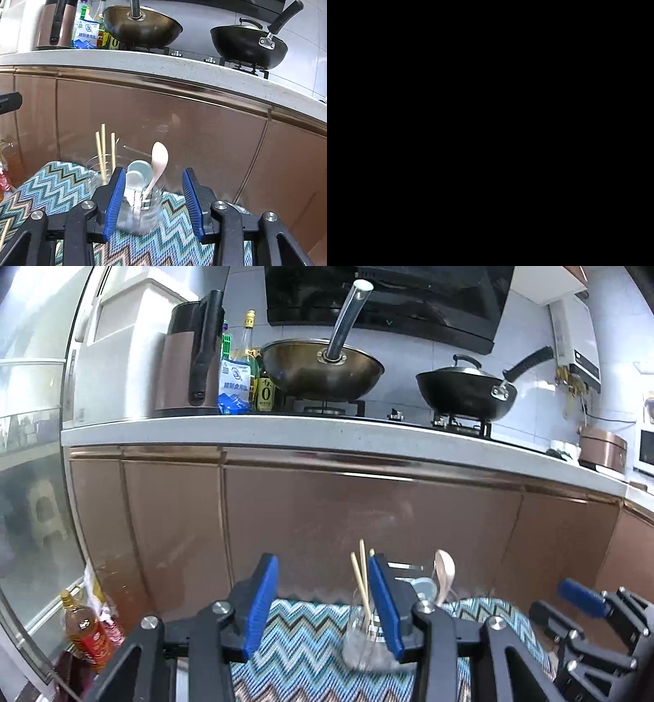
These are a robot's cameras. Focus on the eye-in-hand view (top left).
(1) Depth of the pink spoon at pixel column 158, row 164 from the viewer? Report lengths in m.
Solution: 0.288
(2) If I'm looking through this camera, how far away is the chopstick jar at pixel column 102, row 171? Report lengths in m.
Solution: 0.311
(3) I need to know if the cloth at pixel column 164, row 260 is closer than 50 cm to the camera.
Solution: Yes
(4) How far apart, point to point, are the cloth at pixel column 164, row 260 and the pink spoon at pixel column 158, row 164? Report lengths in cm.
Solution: 18.8
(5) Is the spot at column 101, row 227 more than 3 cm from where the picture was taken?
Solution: Yes
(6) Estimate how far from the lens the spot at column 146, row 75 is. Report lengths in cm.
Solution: 36.7
